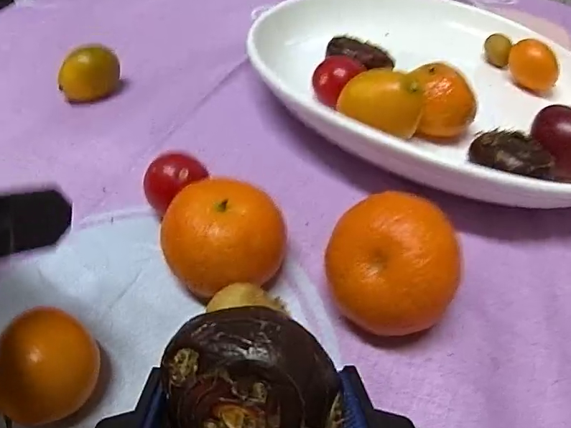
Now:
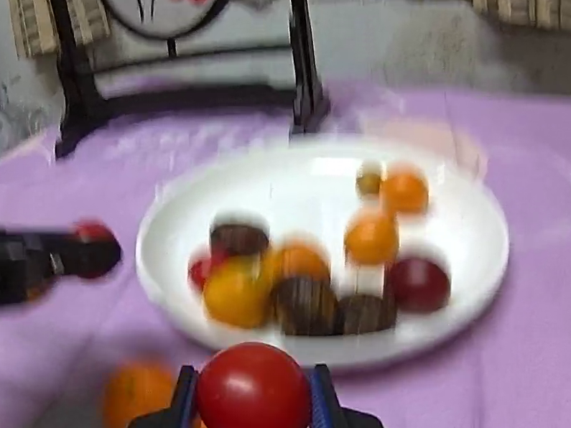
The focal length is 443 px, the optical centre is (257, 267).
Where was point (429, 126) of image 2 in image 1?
[545, 24]
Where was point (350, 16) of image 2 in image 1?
out of view
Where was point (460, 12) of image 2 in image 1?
out of view
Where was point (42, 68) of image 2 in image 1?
out of view
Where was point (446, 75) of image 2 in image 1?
out of view
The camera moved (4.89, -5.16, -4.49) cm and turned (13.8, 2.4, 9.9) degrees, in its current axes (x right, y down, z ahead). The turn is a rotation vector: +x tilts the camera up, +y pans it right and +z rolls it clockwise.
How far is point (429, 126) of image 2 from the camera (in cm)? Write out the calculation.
Match in image 1: (545, 24)
Lens distortion: too large to triangulate
Estimated depth ≈ 43.6 cm
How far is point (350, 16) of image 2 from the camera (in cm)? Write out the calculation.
Match in image 1: out of view, so can't triangulate
Estimated depth ≈ 93.7 cm
